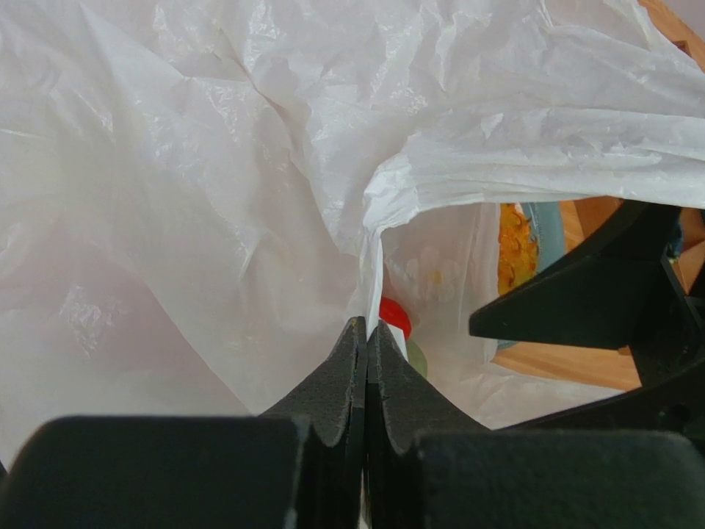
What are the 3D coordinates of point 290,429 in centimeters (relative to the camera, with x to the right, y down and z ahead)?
(-0.4, 1.2, 3.5)

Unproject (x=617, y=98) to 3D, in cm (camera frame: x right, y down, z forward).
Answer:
(9.6, -6.0, 16.8)

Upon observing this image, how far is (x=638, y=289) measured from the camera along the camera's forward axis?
205 millimetres

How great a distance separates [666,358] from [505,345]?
0.270m

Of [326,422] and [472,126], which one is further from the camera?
[472,126]

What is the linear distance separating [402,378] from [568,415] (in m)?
0.096

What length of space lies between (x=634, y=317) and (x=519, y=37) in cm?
13.3

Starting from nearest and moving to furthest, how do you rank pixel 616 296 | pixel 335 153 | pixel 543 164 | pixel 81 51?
pixel 543 164, pixel 335 153, pixel 616 296, pixel 81 51

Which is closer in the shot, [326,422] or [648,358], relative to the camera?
[326,422]

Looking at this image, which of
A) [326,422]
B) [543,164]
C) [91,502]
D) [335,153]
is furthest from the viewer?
[335,153]

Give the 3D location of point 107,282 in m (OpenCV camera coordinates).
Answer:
(-0.129, 0.009, 0.255)

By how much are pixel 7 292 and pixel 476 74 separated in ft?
0.829

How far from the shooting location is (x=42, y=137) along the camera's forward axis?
0.816 feet

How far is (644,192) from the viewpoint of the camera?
5.98 inches

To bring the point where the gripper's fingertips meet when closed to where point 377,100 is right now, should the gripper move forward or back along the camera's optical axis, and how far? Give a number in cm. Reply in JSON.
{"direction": "forward", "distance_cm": 4.5}

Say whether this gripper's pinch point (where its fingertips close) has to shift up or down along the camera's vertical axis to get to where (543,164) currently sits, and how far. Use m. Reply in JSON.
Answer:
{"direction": "up", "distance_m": 0.053}

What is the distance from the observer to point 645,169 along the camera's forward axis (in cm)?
15.1

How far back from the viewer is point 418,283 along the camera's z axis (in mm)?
332

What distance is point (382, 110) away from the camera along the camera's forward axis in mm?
192

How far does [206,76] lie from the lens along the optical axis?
22.5 cm

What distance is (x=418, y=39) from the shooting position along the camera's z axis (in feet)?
0.644

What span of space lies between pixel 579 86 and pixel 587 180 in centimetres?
4.4

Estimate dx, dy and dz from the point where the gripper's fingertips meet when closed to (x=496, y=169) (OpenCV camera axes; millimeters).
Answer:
(43, -52, 8)

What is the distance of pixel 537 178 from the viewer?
154 millimetres

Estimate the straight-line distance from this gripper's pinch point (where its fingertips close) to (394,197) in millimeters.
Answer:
46

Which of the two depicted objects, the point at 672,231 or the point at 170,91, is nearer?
the point at 672,231

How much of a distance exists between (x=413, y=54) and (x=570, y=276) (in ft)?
0.391
